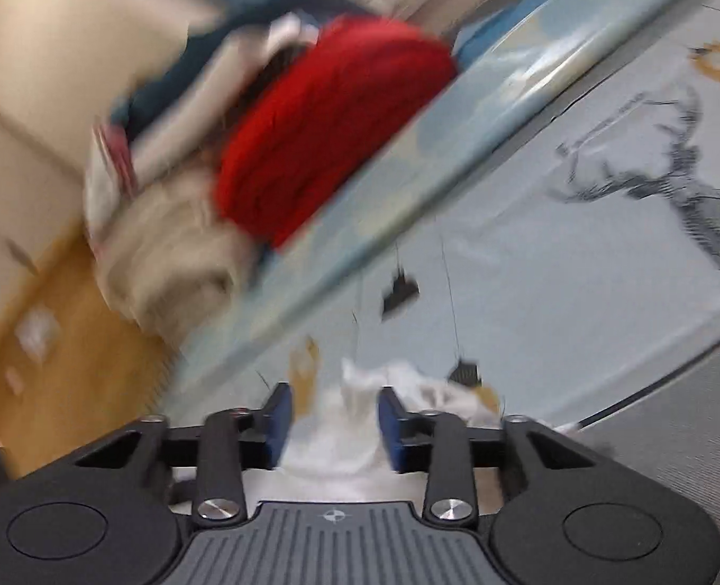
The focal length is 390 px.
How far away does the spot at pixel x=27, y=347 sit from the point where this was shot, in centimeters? 86.6 centimeters
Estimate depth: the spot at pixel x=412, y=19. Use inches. 35.5 inches
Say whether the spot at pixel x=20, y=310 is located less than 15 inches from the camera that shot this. no
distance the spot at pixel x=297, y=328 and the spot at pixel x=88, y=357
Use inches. 33.9 inches
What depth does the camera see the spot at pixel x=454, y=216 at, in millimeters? 450 millimeters
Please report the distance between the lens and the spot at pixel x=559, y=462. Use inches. 2.9 inches
